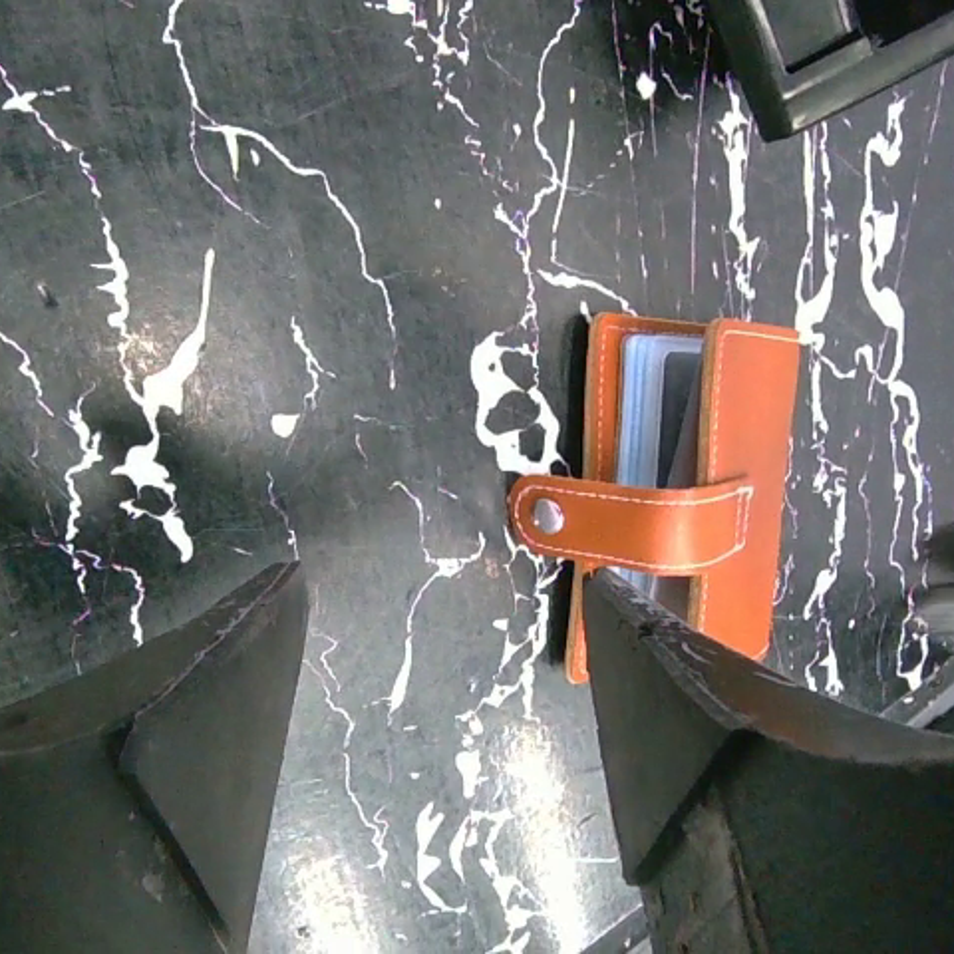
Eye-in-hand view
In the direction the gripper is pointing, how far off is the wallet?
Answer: It's 32 mm.
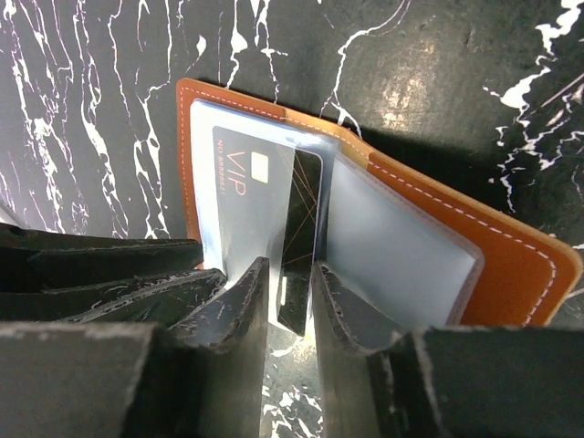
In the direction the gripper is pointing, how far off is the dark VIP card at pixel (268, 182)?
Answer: It's 20 mm.
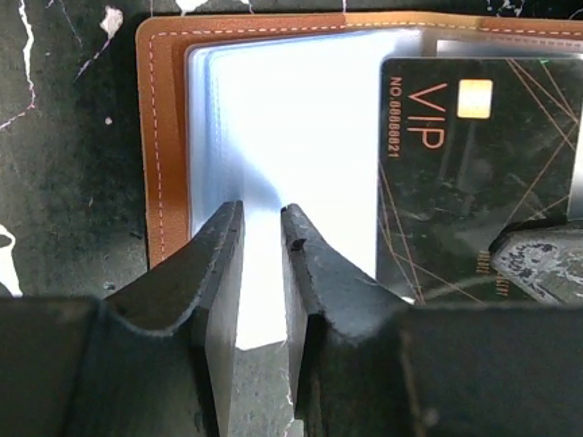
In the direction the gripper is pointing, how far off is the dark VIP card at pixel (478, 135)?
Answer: It's 20 mm.
